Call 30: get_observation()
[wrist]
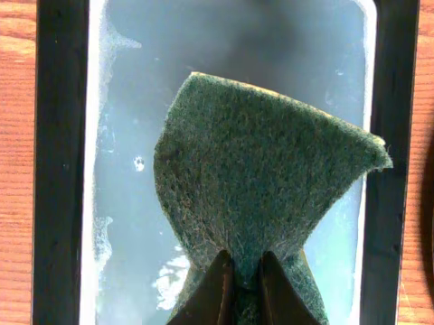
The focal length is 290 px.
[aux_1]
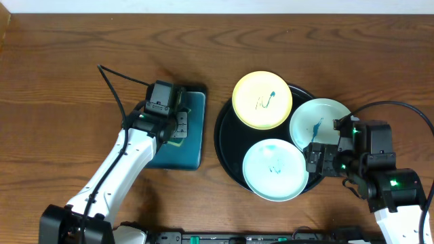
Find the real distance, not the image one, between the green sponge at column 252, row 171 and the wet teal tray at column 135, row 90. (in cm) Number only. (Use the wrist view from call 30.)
12.9
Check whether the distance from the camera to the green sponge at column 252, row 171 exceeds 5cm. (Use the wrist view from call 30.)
Yes.
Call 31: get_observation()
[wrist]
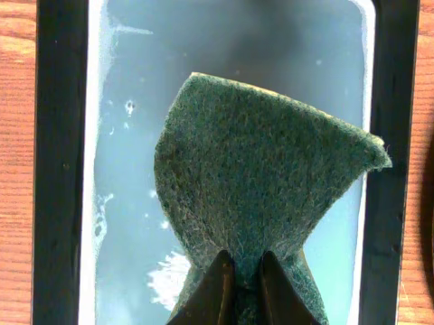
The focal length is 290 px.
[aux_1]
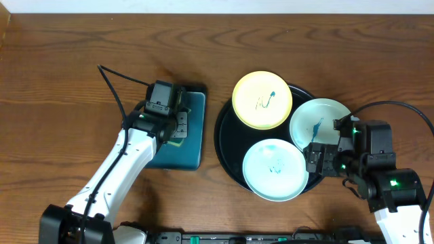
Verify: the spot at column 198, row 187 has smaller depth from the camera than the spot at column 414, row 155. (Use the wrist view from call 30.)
Yes.
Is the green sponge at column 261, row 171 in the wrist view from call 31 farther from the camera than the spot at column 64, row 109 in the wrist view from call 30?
No.
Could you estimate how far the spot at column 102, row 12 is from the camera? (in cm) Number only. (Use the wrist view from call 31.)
18.4
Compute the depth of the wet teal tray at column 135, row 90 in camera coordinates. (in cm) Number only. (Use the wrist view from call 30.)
18.9
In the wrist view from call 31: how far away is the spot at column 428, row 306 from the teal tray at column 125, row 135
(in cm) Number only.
22.5
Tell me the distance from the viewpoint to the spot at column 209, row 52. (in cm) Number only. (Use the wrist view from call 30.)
18.3
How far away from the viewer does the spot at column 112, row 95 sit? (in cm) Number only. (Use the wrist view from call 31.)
18.9
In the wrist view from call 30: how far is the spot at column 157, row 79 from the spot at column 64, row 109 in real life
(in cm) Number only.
5.7
